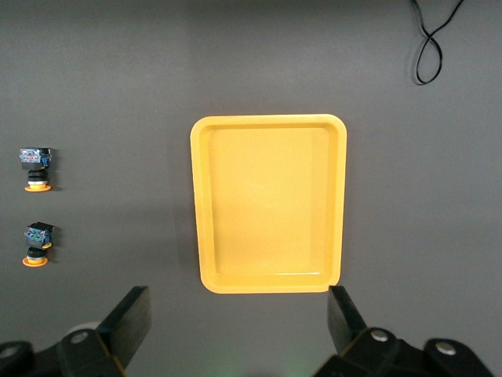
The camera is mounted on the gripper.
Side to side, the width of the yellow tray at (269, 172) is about 26.2 cm.
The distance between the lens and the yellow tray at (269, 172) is 55.3 cm.
